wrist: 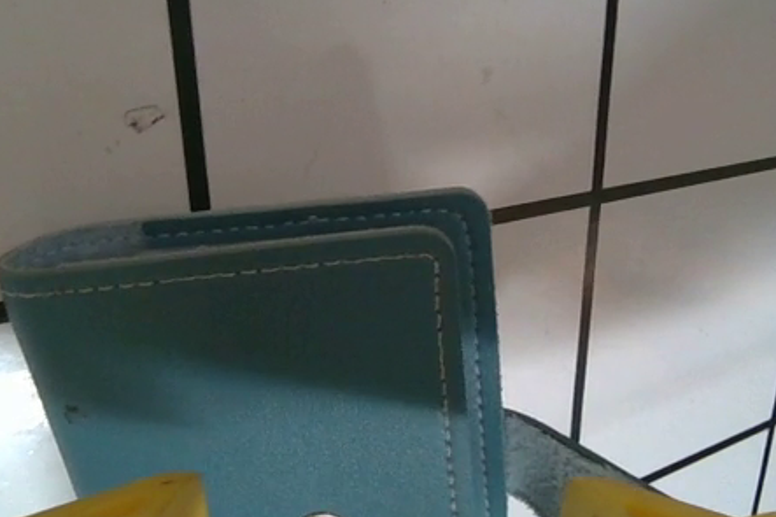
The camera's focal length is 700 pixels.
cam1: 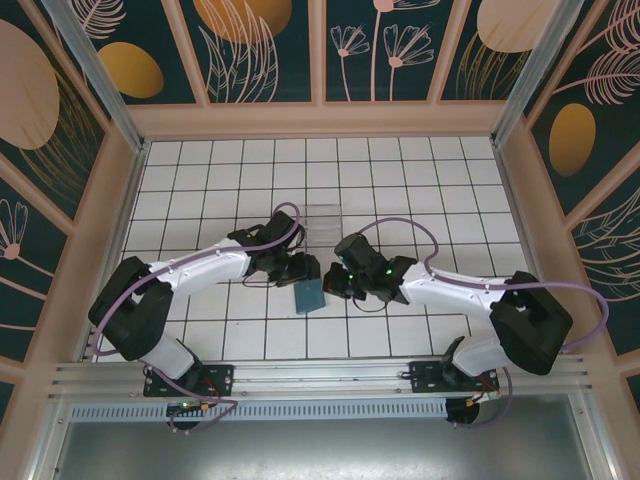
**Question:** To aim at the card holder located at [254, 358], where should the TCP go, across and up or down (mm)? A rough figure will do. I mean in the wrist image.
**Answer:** Left: 19 millimetres / up: 13 millimetres

